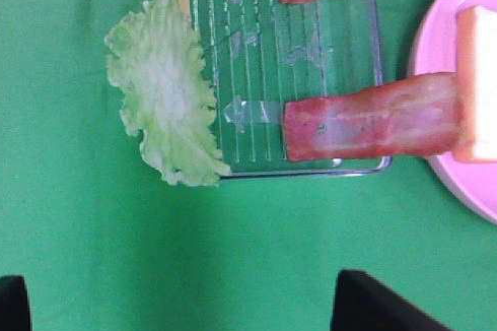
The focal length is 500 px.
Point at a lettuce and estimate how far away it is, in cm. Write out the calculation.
Position in the image: (155, 62)
Opposite edges: (142, 12), (186, 184)
Apparent span = √((186 - 142)² + (184 - 12)²) = 178 px
Physical span ≈ 9.1 cm
Depth = focal length · physical span / apparent span = 500 · 9.1 / 178 = 25.6 cm
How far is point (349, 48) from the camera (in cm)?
35.9
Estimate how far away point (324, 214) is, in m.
0.346
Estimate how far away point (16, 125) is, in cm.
32.5
